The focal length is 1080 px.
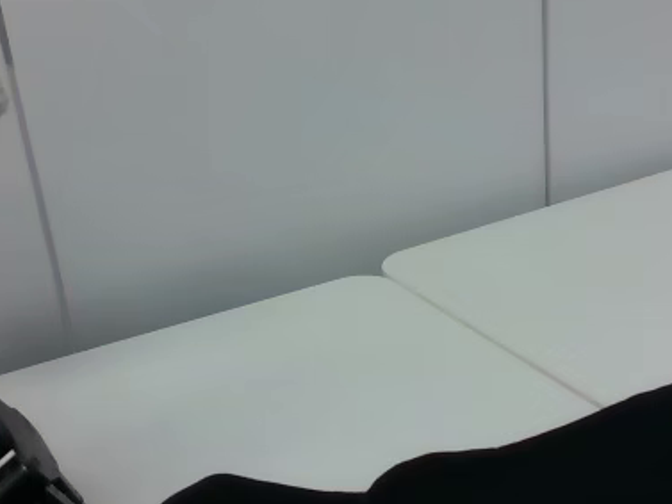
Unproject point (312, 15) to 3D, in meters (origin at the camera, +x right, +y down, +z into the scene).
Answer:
(-0.016, -0.167, 0.762)

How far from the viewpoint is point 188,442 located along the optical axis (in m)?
0.586

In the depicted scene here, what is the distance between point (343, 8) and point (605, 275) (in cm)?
26.1

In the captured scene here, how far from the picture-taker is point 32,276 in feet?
2.450

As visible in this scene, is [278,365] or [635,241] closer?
[278,365]

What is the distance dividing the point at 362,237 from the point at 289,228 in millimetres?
62

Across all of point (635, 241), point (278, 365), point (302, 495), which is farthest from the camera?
point (635, 241)

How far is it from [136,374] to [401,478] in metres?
0.212

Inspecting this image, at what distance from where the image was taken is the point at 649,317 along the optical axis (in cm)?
66.5

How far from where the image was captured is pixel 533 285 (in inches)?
28.56

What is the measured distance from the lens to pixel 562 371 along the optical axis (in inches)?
24.23

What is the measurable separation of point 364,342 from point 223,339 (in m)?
0.095

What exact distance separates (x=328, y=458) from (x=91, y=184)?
0.960ft

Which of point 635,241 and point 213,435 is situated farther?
point 635,241

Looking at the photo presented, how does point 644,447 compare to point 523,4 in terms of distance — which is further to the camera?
point 523,4

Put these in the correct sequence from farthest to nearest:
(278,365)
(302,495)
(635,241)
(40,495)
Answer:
1. (635,241)
2. (278,365)
3. (302,495)
4. (40,495)

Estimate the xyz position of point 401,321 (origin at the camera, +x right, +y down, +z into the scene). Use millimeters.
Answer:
(43, 45, 699)

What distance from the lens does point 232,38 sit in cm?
74.6

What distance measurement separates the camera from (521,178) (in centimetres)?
87.7

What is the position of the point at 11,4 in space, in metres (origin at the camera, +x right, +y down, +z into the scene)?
(-0.206, -0.158, 0.688)

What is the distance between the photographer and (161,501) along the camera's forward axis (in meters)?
0.537

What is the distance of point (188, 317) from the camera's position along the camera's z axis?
800 mm

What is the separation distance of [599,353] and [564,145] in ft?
0.958
